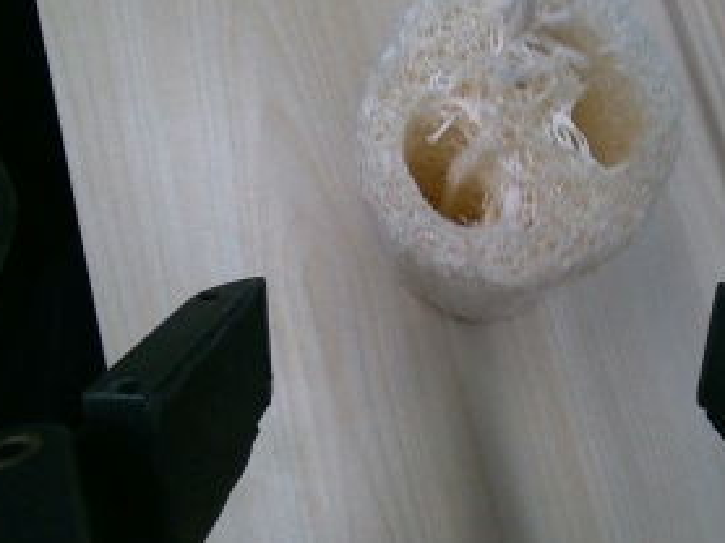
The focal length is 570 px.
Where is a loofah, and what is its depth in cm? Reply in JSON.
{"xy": [520, 118], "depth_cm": 10.4}
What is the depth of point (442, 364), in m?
0.18
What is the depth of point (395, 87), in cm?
10.3
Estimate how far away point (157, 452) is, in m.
0.06
